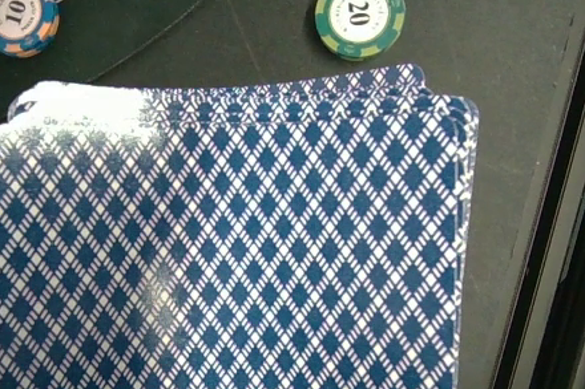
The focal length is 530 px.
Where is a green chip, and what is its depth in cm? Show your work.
Pixel: (362, 5)
Edge pixels: (315, 15), (404, 15)
Size in pixels = 404 - 315 = 89 px
True size ~ 4.0 cm
Depth = focal length * true size / size in pixels = 530 * 4.0 / 89 = 23.8 cm
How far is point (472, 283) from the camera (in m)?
0.241
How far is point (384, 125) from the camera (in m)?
0.067
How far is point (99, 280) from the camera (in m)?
0.071
